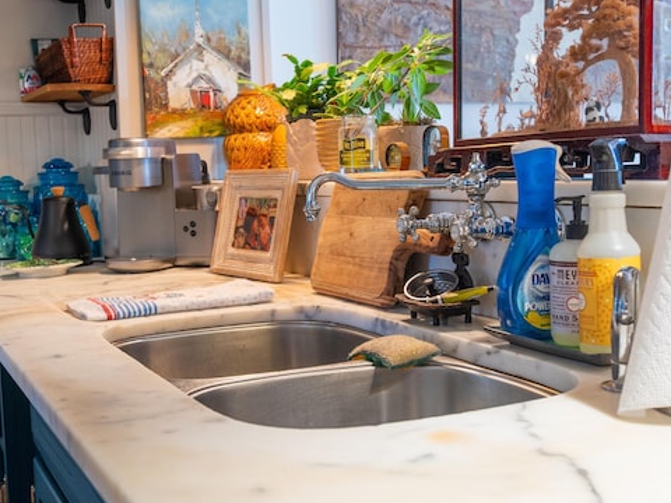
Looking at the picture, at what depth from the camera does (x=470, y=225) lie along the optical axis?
52.3 inches

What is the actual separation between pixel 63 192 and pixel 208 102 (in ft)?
1.62

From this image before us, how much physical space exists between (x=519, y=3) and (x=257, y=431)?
0.78 m

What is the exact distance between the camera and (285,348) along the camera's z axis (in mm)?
1687

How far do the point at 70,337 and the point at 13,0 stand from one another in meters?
1.92

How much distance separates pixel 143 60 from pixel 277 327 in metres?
1.17

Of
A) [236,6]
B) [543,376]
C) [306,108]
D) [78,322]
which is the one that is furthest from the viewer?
[236,6]

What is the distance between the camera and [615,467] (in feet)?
2.40

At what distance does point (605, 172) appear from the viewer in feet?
3.39

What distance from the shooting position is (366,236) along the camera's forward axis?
5.49ft

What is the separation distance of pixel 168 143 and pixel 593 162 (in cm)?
151

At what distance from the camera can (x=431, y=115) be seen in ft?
6.18

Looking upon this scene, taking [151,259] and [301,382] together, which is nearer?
[301,382]

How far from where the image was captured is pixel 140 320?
5.22ft

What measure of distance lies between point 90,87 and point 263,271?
34.7 inches

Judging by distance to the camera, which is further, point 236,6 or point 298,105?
point 236,6

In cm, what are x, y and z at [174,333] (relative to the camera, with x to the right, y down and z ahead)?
(-28, 14, 161)

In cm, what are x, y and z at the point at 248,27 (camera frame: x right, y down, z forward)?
(-25, -65, 267)

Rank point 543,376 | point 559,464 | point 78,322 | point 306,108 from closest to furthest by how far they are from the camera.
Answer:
point 559,464, point 543,376, point 78,322, point 306,108

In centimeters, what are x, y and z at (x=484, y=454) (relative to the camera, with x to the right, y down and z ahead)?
(13, 17, 78)

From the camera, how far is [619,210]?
3.40 feet

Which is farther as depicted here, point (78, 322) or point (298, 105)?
point (298, 105)

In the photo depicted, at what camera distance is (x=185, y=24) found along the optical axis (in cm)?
258
